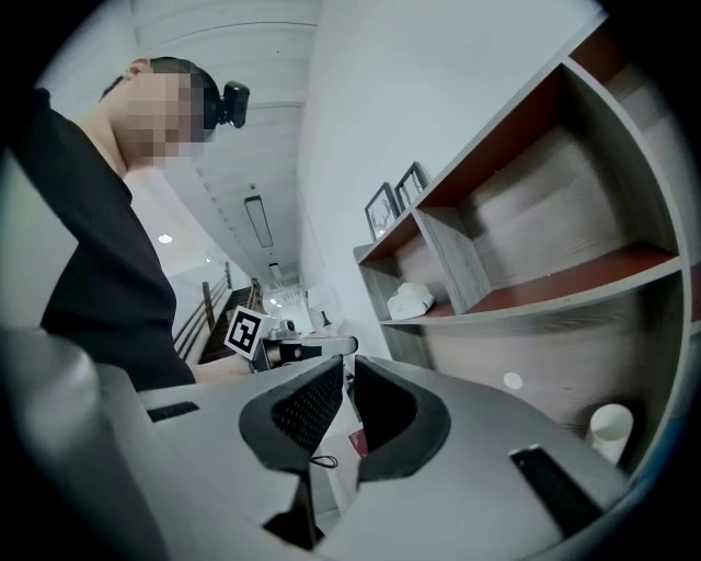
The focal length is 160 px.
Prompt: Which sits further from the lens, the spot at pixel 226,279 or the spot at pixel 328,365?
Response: The spot at pixel 226,279

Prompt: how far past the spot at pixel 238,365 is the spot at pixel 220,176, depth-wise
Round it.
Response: 47 inches

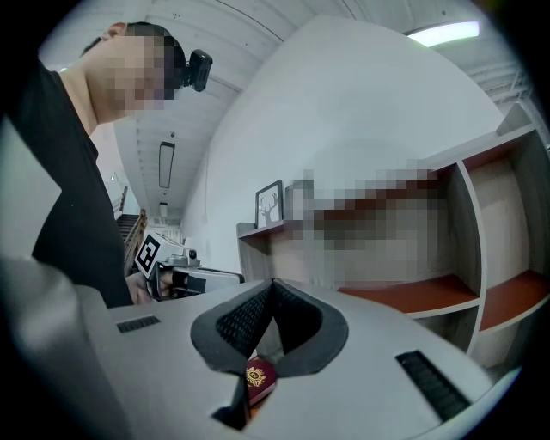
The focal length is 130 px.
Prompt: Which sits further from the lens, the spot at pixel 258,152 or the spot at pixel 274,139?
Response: The spot at pixel 258,152

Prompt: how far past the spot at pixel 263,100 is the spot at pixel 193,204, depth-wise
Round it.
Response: 53 inches

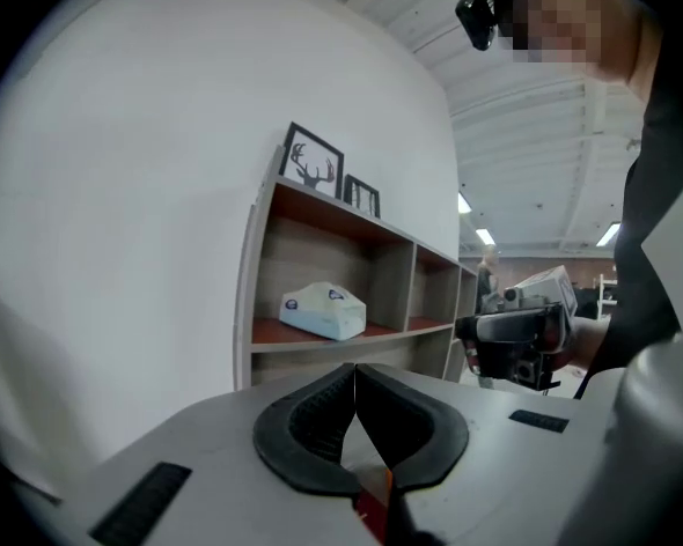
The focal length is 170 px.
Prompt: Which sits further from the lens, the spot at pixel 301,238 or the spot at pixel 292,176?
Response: The spot at pixel 301,238

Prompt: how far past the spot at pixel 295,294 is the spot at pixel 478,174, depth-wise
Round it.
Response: 61 inches

